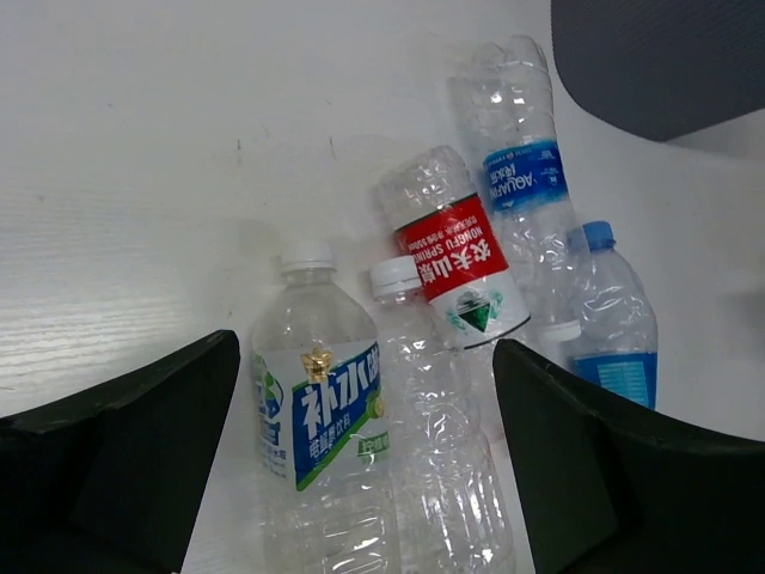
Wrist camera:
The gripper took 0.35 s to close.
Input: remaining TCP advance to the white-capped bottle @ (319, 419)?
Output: 1.8 cm.
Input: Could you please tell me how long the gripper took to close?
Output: 0.35 s
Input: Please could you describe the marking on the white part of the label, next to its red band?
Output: A green, mountain-like triangle
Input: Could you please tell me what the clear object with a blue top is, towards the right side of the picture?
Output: A plastic bottle
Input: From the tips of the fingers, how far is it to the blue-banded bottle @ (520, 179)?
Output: 24.2 cm.
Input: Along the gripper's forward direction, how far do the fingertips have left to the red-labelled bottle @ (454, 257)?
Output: 12.5 cm.
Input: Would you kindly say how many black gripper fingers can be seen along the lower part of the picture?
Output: There are two black gripper fingers.
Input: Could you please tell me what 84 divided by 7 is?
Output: 84 divided by 7 is 12.
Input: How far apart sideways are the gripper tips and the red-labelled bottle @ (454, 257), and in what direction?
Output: Right 5.1 cm.
